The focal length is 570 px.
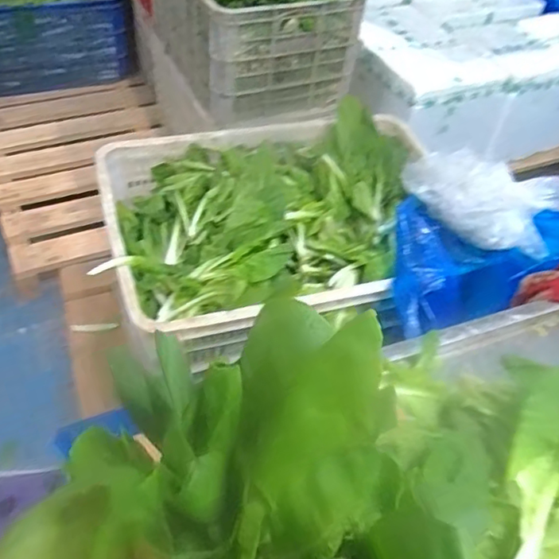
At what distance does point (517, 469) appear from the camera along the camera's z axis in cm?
45.6

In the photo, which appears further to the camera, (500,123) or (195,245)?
(500,123)

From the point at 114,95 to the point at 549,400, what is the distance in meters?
1.874

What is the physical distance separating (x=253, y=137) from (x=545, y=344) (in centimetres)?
62.3

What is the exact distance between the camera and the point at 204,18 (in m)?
1.254

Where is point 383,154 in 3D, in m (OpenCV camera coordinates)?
(0.183, -0.220, 0.988)

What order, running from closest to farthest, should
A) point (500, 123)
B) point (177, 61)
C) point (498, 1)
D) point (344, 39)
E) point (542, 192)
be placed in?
1. point (542, 192)
2. point (344, 39)
3. point (177, 61)
4. point (500, 123)
5. point (498, 1)

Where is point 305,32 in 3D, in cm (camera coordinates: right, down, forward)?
(6.3, -58.7, 132.2)

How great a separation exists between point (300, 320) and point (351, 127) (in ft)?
2.789

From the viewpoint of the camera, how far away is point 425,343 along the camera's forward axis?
62.3 cm

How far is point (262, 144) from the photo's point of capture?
1032 mm

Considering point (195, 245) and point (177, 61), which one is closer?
point (195, 245)

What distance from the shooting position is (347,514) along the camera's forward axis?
222 mm

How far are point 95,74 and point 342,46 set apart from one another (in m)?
0.999

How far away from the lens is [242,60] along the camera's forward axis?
51.94 inches

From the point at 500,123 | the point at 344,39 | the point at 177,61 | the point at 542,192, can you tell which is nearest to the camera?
the point at 542,192

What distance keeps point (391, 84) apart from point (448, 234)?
0.847 m

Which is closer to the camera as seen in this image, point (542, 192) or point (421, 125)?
point (542, 192)

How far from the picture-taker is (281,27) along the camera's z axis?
4.237ft

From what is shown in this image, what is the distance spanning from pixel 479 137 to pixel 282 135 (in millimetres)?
892

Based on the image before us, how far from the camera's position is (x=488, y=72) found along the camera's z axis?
64.25 inches

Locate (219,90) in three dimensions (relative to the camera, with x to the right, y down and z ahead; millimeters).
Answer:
(-145, -462, 1362)

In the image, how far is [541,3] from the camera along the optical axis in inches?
78.29
